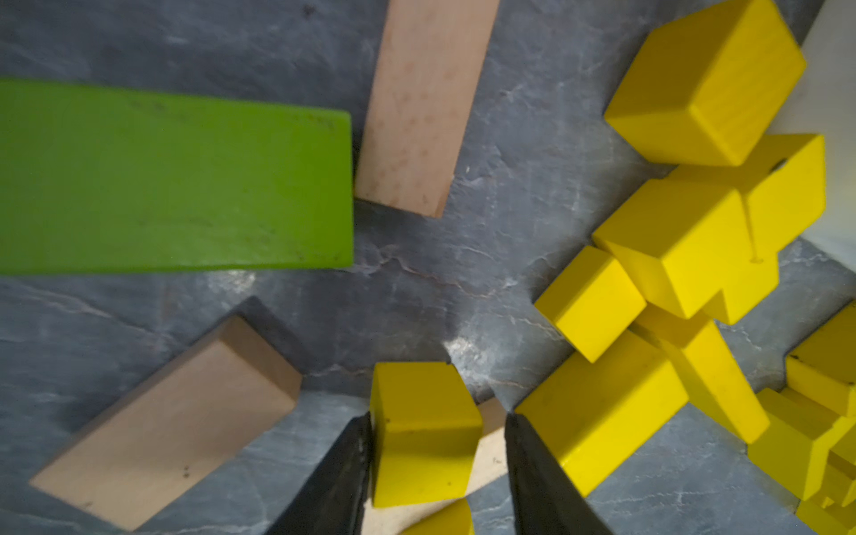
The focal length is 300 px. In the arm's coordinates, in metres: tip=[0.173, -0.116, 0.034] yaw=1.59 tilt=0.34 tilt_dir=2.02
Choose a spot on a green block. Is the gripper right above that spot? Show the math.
Green block: pixel (144, 181)
Going straight down, the gripper lands at: (431, 433)
Offset right in the image ~ -0.053 m
Offset up in the image ~ 0.074 m
Image right, in the arm's axes = (cos(yaw), sin(yaw)) = (cos(1.59), sin(1.59)) = (-0.019, 1.000)
Image up, in the arm's axes = (-sin(yaw), cos(yaw)) = (-1.000, -0.019)
Move = offset right * image right + offset up * image up = -0.053 * (-0.019, 1.000) + 0.074 * (-1.000, -0.019) = (-0.073, -0.054) m
Goal = tip + move = (0.173, -0.116) + (-0.073, -0.054) = (0.100, -0.170) m
Distance to move = sqrt((-0.073)**2 + (-0.054)**2) = 0.091 m
Lined up (within 0.02 m)? 0.091 >= 0.02, so no
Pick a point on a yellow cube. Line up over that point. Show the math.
Yellow cube: pixel (718, 67)
Going straight down, the gripper lands at: (431, 433)
Offset right in the image ~ 0.074 m
Offset up in the image ~ 0.097 m
Image right, in the arm's axes = (cos(yaw), sin(yaw)) = (cos(1.59), sin(1.59)) = (-0.019, 1.000)
Image up, in the arm's axes = (-sin(yaw), cos(yaw)) = (-1.000, -0.019)
Move = offset right * image right + offset up * image up = 0.074 * (-0.019, 1.000) + 0.097 * (-1.000, -0.019) = (-0.098, 0.072) m
Goal = tip + move = (0.173, -0.116) + (-0.098, 0.072) = (0.075, -0.044) m
Distance to move = sqrt((-0.098)**2 + 0.072**2) = 0.122 m
Lined up before moving (within 0.02 m)? 0.122 >= 0.02, so no
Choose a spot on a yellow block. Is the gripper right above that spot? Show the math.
Yellow block: pixel (598, 407)
Going straight down, the gripper lands at: (431, 433)
Offset right in the image ~ 0.064 m
Offset up in the image ~ -0.006 m (as if seen from straight overhead; perspective puts the point's pixel above the landing spot)
Image right, in the arm's axes = (cos(yaw), sin(yaw)) = (cos(1.59), sin(1.59)) = (-0.019, 1.000)
Image up, in the arm's axes = (-sin(yaw), cos(yaw)) = (-1.000, -0.019)
Move = offset right * image right + offset up * image up = 0.064 * (-0.019, 1.000) + (-0.006) * (-1.000, -0.019) = (0.005, 0.064) m
Goal = tip + move = (0.173, -0.116) + (0.005, 0.064) = (0.178, -0.052) m
Distance to move = sqrt(0.005**2 + 0.064**2) = 0.064 m
Lined up (within 0.02 m)? 0.064 >= 0.02, so no
